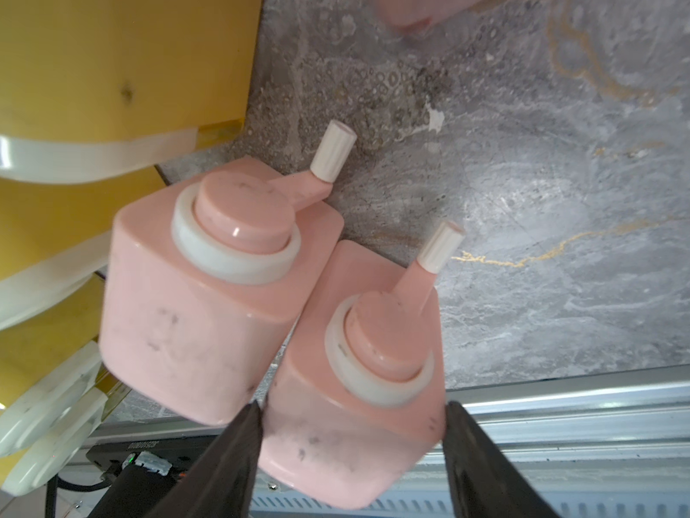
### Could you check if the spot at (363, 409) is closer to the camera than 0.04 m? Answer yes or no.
No.

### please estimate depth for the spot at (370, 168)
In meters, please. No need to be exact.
0.13 m.

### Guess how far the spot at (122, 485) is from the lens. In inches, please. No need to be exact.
10 in.

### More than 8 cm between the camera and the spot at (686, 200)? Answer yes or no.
Yes.

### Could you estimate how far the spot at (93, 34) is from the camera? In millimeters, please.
62 mm.

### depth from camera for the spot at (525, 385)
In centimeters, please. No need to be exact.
17 cm.

